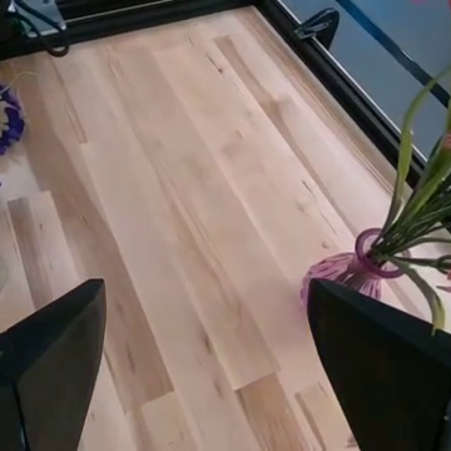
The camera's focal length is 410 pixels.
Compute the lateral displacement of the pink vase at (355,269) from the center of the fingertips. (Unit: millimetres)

120 to the right

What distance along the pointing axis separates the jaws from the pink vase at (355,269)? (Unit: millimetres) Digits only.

168

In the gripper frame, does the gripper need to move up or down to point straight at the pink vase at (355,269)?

down

